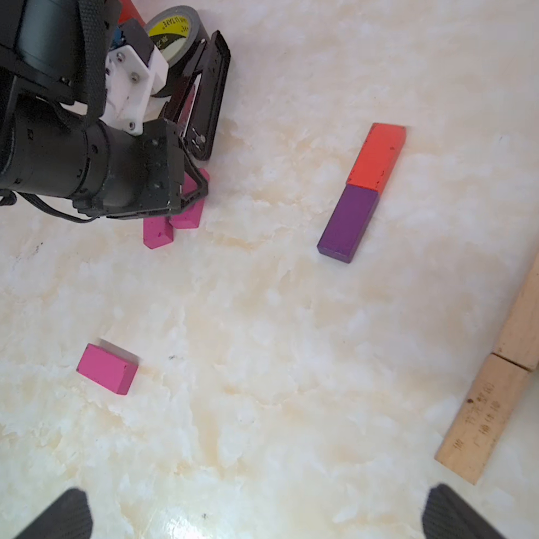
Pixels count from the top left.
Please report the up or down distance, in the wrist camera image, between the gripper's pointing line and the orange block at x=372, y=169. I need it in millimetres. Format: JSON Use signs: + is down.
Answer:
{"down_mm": -40}
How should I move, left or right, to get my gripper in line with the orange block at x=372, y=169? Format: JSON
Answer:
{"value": "right"}
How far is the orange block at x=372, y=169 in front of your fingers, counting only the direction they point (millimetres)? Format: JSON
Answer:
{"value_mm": 269}
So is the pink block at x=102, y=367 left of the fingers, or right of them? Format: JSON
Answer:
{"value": "left"}
